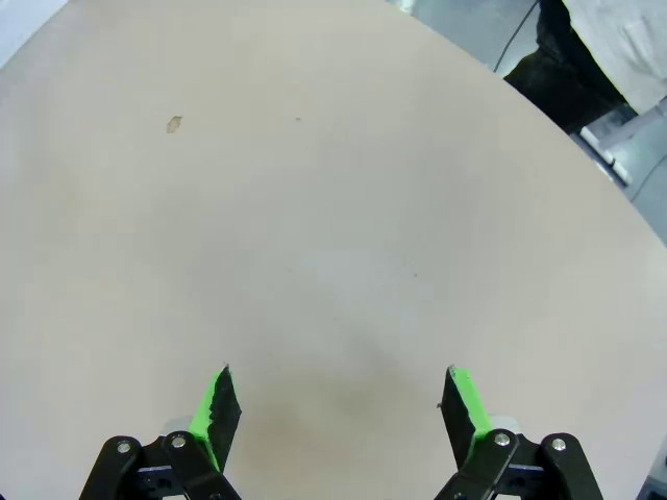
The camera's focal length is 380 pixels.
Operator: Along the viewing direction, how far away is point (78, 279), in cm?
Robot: It's roughly 23.0cm from the lens.
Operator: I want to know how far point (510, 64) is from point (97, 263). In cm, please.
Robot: I get 181.2cm.
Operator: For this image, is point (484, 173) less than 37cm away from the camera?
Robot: yes
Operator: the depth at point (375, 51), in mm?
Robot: 298mm or so.
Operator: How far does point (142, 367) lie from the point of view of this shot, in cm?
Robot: Roughly 22.7cm from the viewpoint.
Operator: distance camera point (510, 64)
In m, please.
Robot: It's about 1.447m away.
